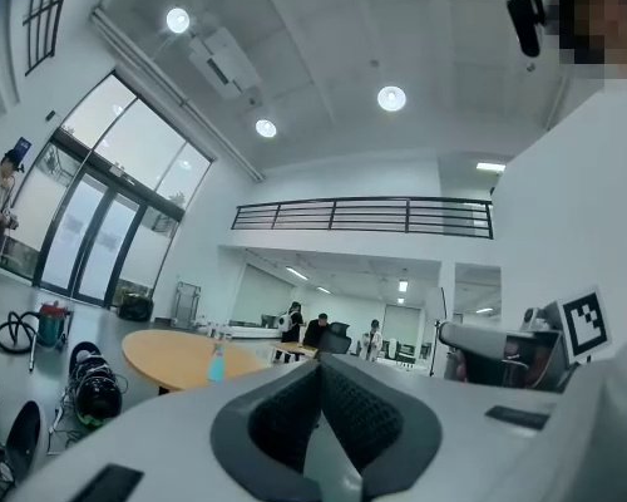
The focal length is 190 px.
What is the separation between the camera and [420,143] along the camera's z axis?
3.348 metres

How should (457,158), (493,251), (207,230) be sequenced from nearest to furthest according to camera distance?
(493,251) → (457,158) → (207,230)

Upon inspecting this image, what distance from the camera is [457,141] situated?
116.60 inches

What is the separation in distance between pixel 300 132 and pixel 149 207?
4.095m

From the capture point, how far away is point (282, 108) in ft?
13.431

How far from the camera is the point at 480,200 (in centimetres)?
257.6

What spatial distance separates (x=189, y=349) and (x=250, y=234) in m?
3.552

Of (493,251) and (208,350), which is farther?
(493,251)

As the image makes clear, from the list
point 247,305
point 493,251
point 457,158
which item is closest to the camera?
point 493,251

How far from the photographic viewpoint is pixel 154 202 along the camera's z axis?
3322 millimetres

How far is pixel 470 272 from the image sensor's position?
2778mm

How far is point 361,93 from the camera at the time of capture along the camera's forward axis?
135.03 inches

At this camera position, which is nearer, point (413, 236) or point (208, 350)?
point (208, 350)

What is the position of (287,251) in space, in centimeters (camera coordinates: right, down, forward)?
(-52.1, 1.0, 381.1)

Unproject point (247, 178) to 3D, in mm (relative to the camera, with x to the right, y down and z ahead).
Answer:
(-1933, -2138, 5279)

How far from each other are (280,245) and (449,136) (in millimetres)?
4152

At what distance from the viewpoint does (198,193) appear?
4072 mm

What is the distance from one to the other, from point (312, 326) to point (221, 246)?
10.207 ft

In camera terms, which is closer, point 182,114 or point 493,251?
point 493,251

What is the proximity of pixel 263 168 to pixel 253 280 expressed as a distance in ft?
11.378

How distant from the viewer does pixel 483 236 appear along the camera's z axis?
2.395 meters

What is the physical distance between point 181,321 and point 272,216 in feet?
10.715

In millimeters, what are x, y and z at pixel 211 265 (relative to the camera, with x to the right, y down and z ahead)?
(-2610, 347, 4500)
